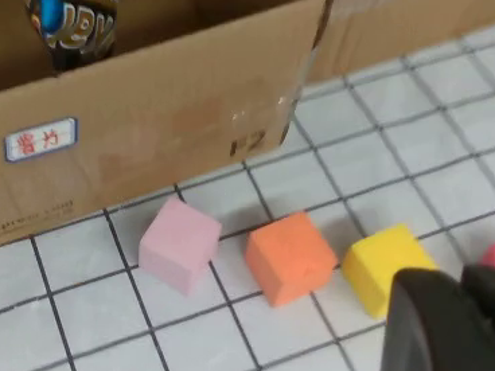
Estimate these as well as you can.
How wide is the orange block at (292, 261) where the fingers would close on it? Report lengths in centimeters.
Approximately 4.6 cm.
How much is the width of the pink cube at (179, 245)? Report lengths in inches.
About 1.5 in.
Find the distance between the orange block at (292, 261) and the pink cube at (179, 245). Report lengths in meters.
Around 0.065 m, point to point.
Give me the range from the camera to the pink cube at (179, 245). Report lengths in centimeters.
That's 46.5 cm.
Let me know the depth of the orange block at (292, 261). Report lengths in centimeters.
The orange block at (292, 261) sits about 46.3 cm away.
